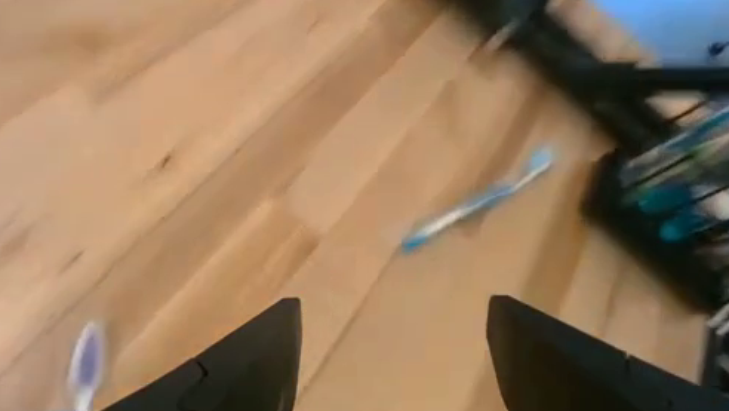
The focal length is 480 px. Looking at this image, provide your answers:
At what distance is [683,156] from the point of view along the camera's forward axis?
14.23 inches

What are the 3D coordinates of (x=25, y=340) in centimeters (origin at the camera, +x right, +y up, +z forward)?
(-16.1, -6.4, 22.1)

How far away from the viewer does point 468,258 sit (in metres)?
0.35

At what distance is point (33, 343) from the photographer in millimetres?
221

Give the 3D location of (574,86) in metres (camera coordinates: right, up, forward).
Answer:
(0.204, 0.115, 0.474)

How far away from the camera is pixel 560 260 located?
39.0 centimetres

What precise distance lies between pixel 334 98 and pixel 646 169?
267 mm

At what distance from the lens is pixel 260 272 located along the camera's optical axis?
282mm

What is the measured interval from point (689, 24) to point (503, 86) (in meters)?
2.76

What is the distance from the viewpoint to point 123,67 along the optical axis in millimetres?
301

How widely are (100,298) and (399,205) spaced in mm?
198

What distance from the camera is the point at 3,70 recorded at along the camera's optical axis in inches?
10.63

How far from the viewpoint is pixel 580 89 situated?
1.552 ft

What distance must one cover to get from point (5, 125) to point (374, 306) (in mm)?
233

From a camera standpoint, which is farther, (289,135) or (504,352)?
(289,135)

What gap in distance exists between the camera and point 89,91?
286 mm

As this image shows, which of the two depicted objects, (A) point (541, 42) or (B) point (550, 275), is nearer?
(B) point (550, 275)

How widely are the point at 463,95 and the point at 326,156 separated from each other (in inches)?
6.06

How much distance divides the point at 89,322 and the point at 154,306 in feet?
0.10

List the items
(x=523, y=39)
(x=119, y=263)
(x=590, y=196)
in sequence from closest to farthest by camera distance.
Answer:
(x=119, y=263)
(x=590, y=196)
(x=523, y=39)

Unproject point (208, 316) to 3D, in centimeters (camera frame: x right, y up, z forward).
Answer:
(-8.6, -6.1, 25.9)

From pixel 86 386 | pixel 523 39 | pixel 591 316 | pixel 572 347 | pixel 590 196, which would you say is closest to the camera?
pixel 572 347

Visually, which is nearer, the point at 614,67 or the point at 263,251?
the point at 263,251
